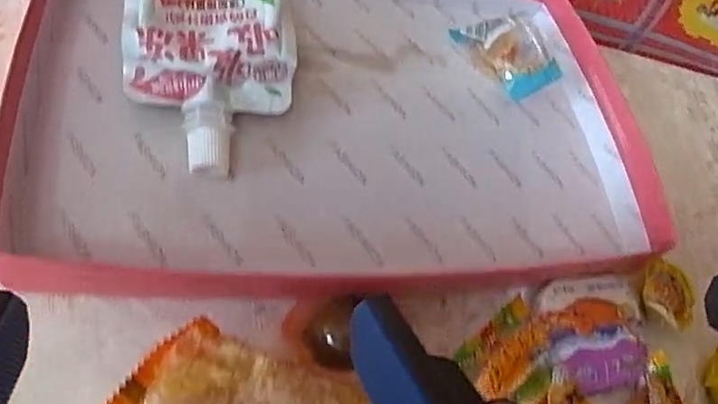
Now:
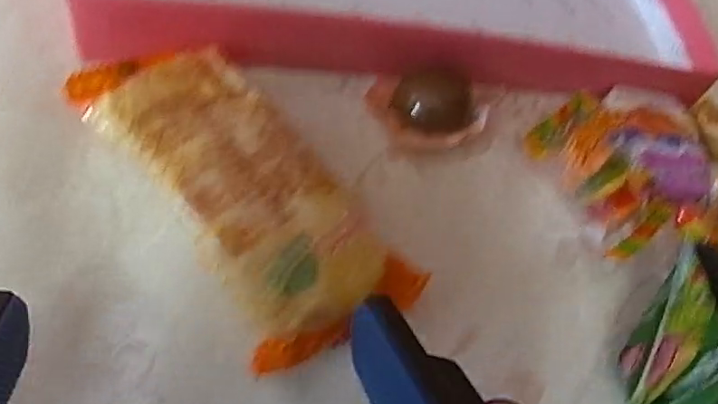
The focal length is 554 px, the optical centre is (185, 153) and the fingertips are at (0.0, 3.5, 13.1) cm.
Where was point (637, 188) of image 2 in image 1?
[557, 402]
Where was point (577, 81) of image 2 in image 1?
[513, 280]
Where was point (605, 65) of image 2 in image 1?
[540, 270]
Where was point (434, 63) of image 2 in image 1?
[352, 292]
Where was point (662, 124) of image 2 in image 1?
[599, 312]
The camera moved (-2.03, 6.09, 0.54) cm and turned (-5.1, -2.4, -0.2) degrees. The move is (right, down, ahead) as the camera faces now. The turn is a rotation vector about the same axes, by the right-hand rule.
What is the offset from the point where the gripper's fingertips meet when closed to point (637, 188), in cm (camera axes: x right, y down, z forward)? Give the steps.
Match in image 1: (557, 402)
Lens distortion: too large to triangulate
Depth ≈ 13.7 cm
Right of the camera ≈ 14.9 cm
Down from the camera ≈ 1.2 cm
Offset = (right, down, depth) − fingertips = (14.9, 1.2, 13.7) − (0.0, 3.5, 13.1) = (14.9, -2.3, 0.6) cm
Between the fingers? no
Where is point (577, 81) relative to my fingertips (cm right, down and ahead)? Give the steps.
Match in image 1: (513, 280)
Lens distortion: too large to triangulate
Depth ≈ 17.0 cm
Right of the camera ≈ 14.8 cm
Down from the camera ≈ -2.7 cm
Offset = (right, down, depth) − fingertips = (14.8, -2.7, 17.0) − (0.0, 3.5, 13.1) = (14.8, -6.2, 3.9) cm
Between the fingers? no
